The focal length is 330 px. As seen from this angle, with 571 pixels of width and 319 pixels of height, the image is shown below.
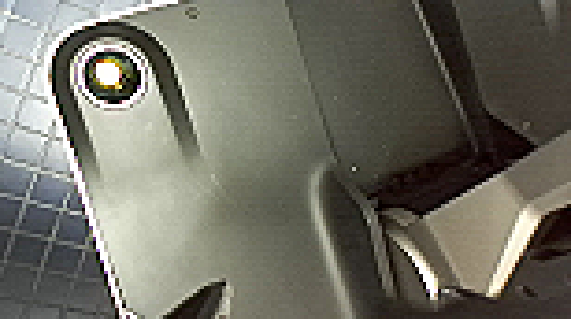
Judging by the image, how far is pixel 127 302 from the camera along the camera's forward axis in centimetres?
26.9

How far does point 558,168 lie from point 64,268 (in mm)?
634

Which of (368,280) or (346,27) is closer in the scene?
(368,280)

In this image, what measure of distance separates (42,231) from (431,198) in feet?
1.852

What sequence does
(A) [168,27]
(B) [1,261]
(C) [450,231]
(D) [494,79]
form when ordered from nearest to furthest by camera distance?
(C) [450,231] < (A) [168,27] < (D) [494,79] < (B) [1,261]

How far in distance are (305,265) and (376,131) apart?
0.166 metres

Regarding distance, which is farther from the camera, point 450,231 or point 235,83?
point 235,83

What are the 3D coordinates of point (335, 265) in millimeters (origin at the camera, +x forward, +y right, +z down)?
(318, 48, 102)

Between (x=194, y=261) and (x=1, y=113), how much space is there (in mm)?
430

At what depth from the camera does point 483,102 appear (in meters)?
0.382

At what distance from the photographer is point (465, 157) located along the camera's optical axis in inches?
15.69

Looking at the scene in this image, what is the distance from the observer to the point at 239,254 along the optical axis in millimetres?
298

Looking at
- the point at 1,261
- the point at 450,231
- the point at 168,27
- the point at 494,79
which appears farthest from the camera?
the point at 1,261

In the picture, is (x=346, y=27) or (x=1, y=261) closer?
(x=346, y=27)

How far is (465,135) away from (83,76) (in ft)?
1.316

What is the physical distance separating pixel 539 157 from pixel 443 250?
0.304ft

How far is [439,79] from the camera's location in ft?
1.327

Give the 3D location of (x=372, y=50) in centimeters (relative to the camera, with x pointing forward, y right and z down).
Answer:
(39.0, 10.0, -12.6)

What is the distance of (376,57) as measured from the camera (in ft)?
1.278

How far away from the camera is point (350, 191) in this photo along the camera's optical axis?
0.987 feet

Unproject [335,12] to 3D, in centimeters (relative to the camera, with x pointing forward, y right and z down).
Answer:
(38.8, 5.7, -16.8)

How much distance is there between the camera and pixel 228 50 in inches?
12.03

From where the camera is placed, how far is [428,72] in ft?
1.320
